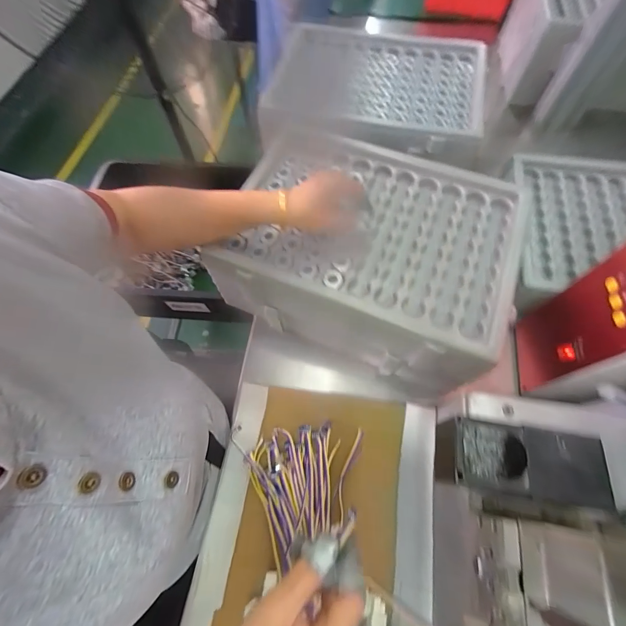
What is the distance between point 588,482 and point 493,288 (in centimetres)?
23.7

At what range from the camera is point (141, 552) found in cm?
21.4

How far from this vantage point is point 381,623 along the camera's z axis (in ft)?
1.097

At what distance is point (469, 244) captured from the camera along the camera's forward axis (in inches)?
17.55

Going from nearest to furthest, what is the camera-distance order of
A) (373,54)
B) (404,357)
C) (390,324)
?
(390,324) → (404,357) → (373,54)

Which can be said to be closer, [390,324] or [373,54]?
[390,324]

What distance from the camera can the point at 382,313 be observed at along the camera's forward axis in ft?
1.257

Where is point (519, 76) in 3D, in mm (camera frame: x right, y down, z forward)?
(511, -586, 795)

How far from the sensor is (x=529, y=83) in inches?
30.23

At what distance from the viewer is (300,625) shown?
0.668 feet

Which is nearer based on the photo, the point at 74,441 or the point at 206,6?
the point at 74,441

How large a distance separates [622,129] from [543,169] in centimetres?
45.0

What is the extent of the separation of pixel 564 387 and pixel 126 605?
1.515ft

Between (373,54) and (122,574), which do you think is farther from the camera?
(373,54)

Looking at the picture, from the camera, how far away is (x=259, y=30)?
1.329 metres

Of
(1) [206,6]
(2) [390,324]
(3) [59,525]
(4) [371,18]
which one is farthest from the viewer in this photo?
(1) [206,6]

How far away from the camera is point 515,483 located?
24.2 cm

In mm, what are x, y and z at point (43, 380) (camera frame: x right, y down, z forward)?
(-160, 40, 191)

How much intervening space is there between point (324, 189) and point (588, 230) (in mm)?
482

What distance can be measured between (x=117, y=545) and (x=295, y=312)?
32.1 cm

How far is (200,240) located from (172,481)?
279 mm

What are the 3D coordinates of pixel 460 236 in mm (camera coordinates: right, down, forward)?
(207, -107, 450)

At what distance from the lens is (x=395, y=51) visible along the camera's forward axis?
26.30 inches
